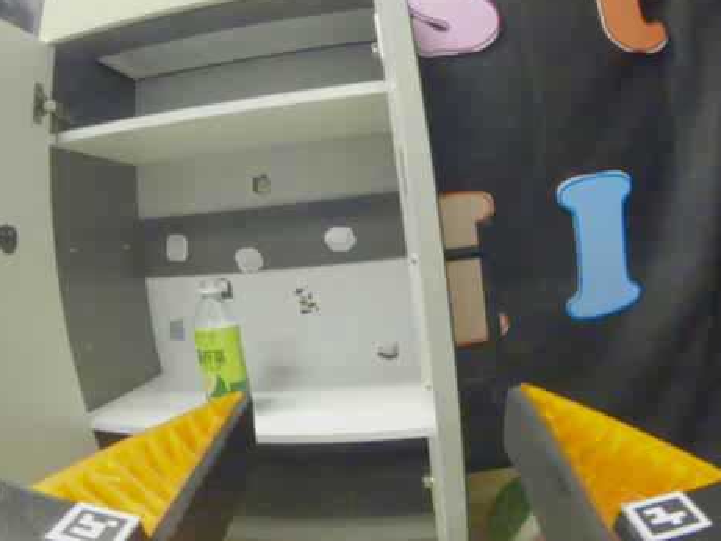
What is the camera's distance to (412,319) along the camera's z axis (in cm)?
84.7

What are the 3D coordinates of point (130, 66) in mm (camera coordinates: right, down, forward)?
(-405, -384, 733)

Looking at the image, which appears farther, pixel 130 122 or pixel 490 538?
pixel 490 538

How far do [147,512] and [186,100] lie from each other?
882 millimetres

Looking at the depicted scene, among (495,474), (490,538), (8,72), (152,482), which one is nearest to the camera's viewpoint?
(152,482)

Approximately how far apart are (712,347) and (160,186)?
121.0 cm

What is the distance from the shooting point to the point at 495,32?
834mm

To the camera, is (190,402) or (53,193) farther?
(190,402)

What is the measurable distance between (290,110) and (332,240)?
0.967 ft

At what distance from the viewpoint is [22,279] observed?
52.6 centimetres

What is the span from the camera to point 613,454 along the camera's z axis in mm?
109

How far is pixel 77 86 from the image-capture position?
0.635m

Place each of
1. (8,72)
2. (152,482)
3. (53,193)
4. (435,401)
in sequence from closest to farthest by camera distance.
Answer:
(152,482)
(435,401)
(8,72)
(53,193)

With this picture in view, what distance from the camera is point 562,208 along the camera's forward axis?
2.917 feet

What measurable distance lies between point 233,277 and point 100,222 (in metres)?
0.252

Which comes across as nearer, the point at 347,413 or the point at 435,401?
the point at 435,401

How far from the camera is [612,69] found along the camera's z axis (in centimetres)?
84.0

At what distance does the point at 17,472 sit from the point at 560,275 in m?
0.952

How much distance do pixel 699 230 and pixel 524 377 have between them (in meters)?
0.501

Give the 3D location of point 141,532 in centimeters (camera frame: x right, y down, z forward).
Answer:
(-4.2, 6.0, 7.8)

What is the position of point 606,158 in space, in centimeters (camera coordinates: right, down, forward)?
(48.1, -23.2, 87.0)

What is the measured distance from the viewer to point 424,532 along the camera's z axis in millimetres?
720

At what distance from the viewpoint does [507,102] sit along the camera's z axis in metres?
0.856
